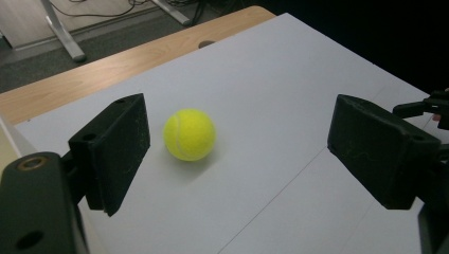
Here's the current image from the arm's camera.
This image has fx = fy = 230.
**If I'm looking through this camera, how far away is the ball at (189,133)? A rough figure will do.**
about 27 cm

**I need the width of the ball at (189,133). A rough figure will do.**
about 6 cm

